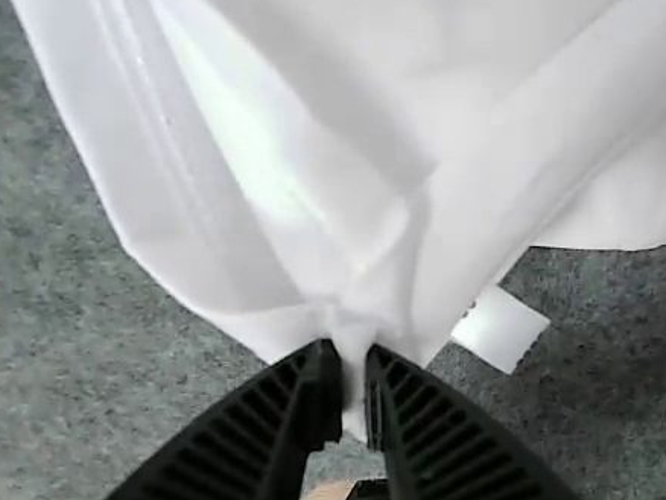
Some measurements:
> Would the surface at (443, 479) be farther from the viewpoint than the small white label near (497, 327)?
No.
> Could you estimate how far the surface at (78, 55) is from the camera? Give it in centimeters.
About 14.9 centimeters.
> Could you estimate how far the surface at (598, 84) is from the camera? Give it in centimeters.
I'd estimate 15.1 centimeters.
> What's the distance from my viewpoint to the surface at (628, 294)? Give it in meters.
The surface at (628, 294) sits about 0.185 meters away.
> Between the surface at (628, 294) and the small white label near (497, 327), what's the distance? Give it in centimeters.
Estimated: 3.6 centimeters.
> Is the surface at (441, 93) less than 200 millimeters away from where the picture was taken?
Yes.
